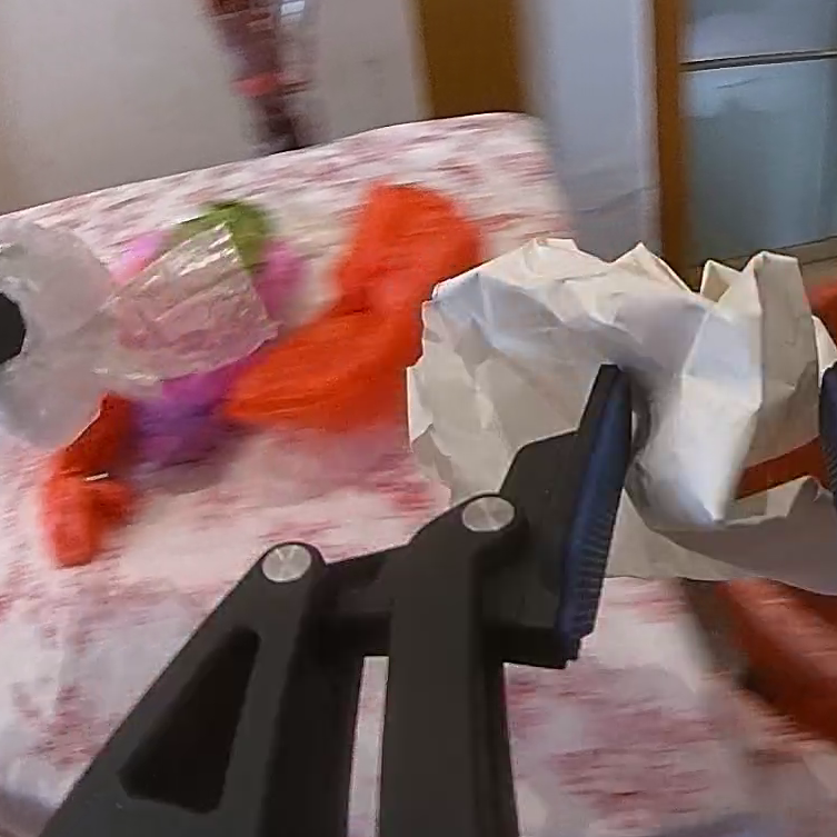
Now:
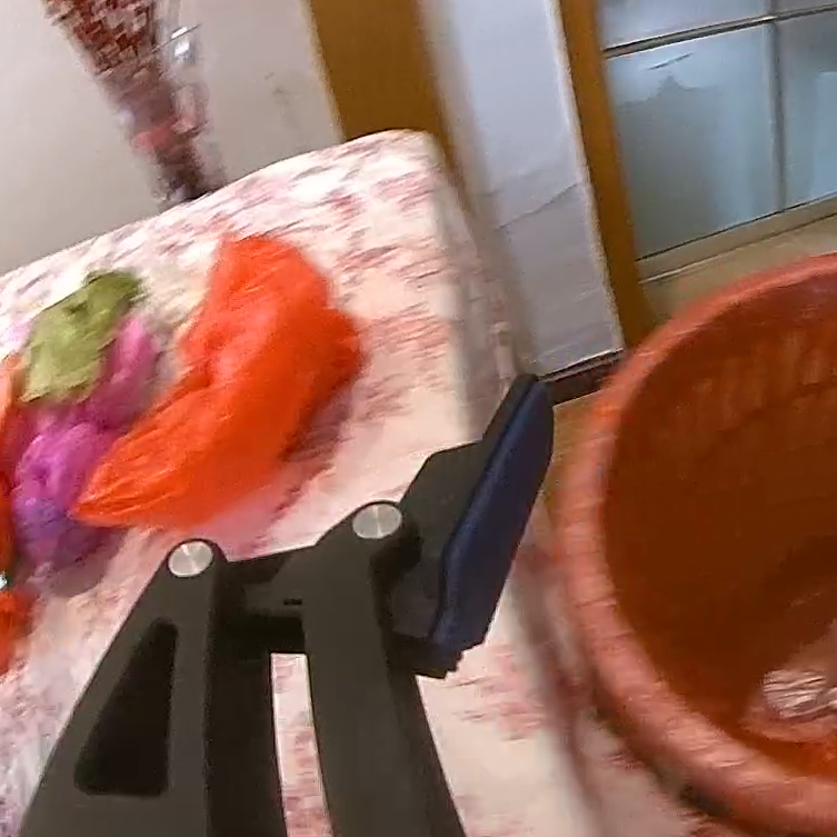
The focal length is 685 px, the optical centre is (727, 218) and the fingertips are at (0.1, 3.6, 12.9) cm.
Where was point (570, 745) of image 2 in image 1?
[702, 628]
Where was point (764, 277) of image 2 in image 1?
out of view
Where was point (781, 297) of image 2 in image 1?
out of view
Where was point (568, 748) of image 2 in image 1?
[700, 631]
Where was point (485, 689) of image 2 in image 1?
[625, 584]
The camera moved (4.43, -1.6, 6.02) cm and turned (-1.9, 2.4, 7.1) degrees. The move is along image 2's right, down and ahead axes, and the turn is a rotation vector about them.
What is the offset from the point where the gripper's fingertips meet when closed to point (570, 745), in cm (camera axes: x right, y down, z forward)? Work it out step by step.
In image 1: (702, 628)
Lens distortion: too large to triangulate
Estimated depth ≈ 15.6 cm
Right of the camera ≈ -4.7 cm
Down from the camera ≈ 15.8 cm
Offset = (right, down, depth) − fingertips = (-4.7, 15.8, 15.6) − (0.1, 3.6, 12.9) = (-4.8, 12.2, 2.7) cm
If I closed now, would that point be between the fingertips? no
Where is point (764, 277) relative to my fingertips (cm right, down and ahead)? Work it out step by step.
In image 1: out of view, so can't triangulate
Estimated depth ≈ 34.6 cm
Right of the camera = (x − centre x) × depth ÷ focal length = (764 − 727) × 34.6 ÷ 685 = 1.9 cm
Down from the camera = (y − centre y) × depth ÷ focal length = (277 − 218) × 34.6 ÷ 685 = 3.0 cm
Offset = (right, down, depth) − fingertips = (1.9, 3.0, 34.6) − (0.1, 3.6, 12.9) = (1.8, -0.6, 21.7) cm
If I closed now, would that point be between the fingertips? no
